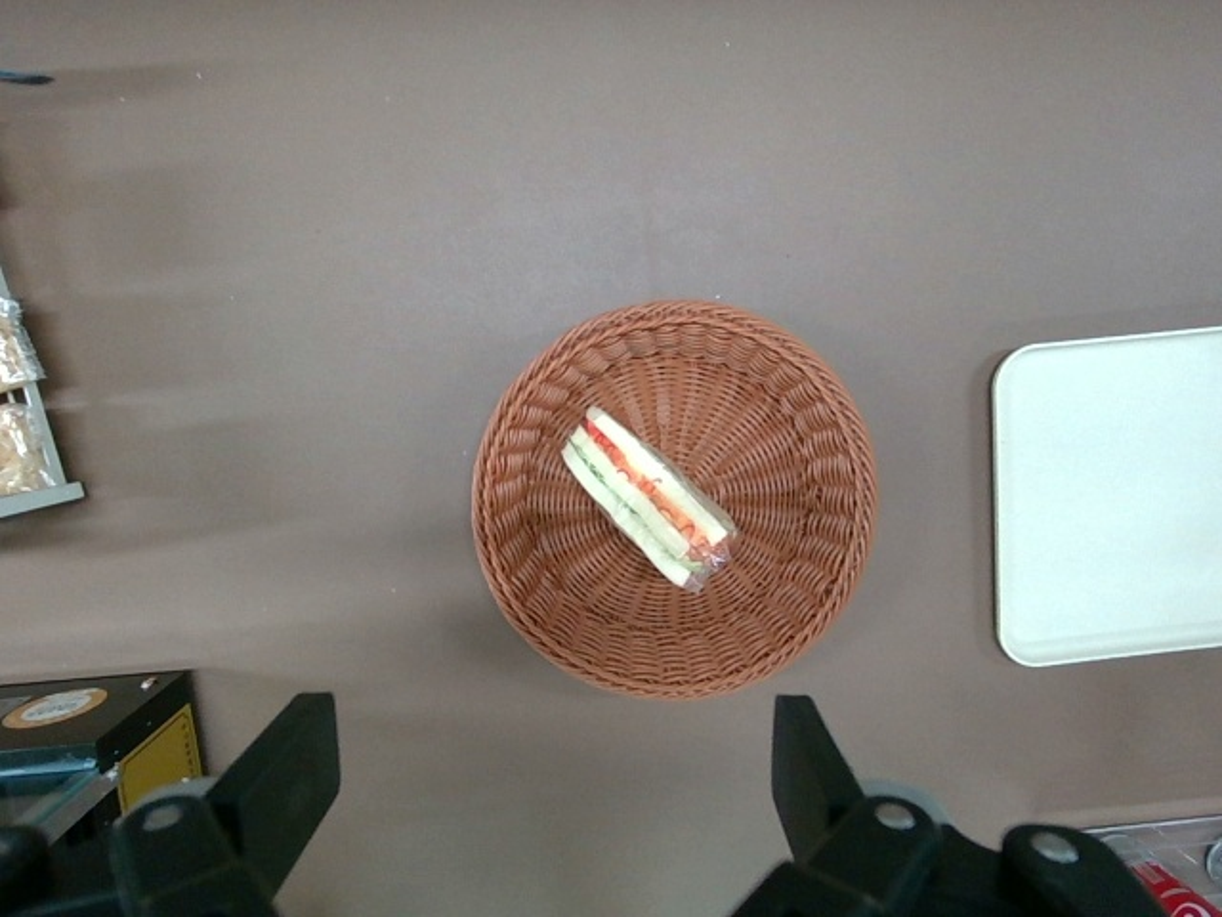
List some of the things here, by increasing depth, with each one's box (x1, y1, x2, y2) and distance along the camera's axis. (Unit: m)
wrapped sandwich: [561, 407, 737, 590]; 0.470 m
black yellow box: [0, 671, 202, 833]; 0.517 m
clear plastic bag: [0, 298, 44, 392]; 0.527 m
clear plastic bag: [0, 401, 55, 497]; 0.530 m
light gray rack: [0, 269, 84, 518]; 0.542 m
brown wicker basket: [474, 302, 876, 699]; 0.567 m
white tray: [993, 329, 1222, 667]; 0.596 m

